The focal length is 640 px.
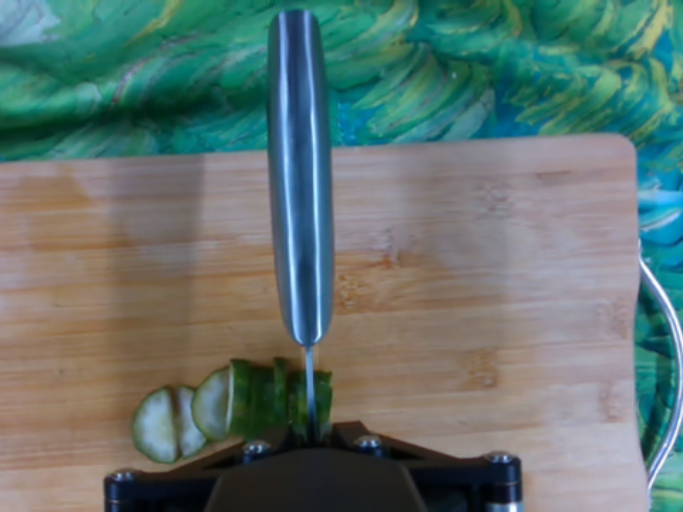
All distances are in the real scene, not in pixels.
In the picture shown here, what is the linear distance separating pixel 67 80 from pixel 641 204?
27.6cm

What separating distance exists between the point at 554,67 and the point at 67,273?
243 mm

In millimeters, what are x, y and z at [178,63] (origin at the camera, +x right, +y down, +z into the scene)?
(-71, -84, 278)

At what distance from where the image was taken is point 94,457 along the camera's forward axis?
290mm

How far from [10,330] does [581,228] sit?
266mm

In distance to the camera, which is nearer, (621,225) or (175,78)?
(175,78)

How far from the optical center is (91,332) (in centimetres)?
28.9

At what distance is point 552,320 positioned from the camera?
0.31m

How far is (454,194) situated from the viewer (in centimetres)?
30.0

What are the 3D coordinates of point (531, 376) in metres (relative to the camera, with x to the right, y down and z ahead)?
(0.089, 0.057, 0.306)

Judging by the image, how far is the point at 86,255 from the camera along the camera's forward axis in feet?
0.94

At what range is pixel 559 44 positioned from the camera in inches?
12.03

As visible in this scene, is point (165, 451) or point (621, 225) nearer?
point (165, 451)

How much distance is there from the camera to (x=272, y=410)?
0.28 meters

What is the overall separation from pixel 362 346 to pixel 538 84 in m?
0.15

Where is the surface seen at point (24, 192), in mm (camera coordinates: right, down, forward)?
(-142, -28, 285)

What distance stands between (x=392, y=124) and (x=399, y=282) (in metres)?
0.08

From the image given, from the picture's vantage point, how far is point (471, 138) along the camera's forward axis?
31.6cm

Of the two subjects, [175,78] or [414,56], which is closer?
[175,78]

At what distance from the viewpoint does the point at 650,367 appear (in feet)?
1.08

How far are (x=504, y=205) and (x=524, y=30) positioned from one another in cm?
8.1
